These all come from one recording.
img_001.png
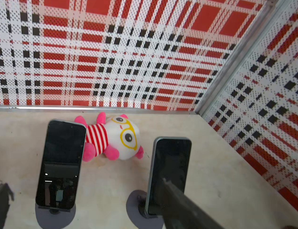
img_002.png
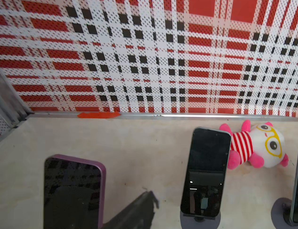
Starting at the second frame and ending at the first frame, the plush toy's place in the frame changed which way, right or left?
left
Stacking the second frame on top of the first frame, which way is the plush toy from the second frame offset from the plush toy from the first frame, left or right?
right
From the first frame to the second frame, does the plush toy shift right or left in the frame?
right
